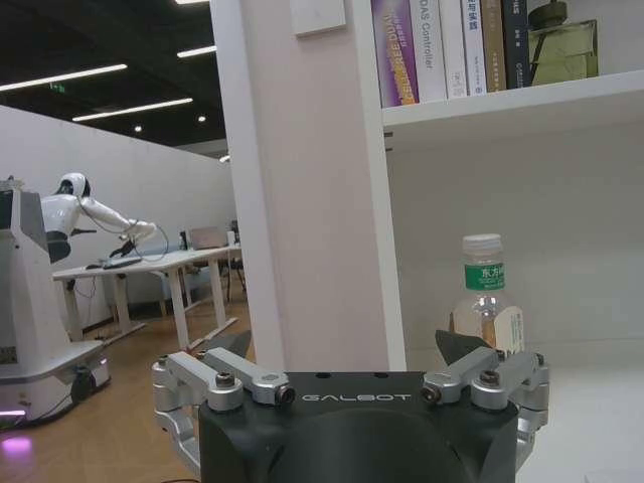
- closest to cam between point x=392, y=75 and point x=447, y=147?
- Point x=392, y=75
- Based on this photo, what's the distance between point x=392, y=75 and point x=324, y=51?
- 242 mm
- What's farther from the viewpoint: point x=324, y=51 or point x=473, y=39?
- Point x=324, y=51
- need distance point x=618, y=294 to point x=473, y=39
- 450 mm
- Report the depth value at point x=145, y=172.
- 5025 mm
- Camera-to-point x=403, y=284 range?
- 652 mm
